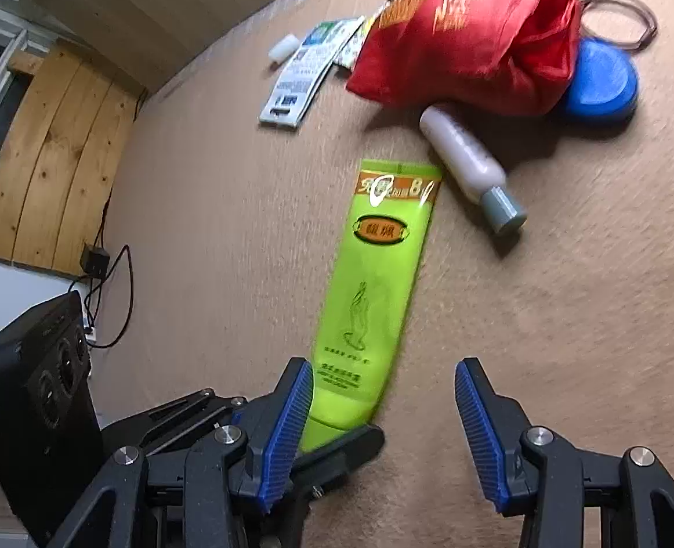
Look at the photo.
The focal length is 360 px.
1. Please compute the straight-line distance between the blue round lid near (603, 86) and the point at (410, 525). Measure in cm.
22.7 cm.
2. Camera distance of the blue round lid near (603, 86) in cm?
10.9 cm.
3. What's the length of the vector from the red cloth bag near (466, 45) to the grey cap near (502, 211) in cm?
7.3 cm.
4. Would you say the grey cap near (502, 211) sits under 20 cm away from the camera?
Yes.
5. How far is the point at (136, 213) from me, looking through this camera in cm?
45.2 cm.
